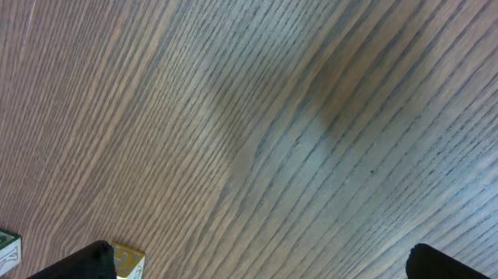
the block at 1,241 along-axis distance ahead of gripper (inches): 5.0
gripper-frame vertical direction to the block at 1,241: down
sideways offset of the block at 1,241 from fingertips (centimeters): left 23.9
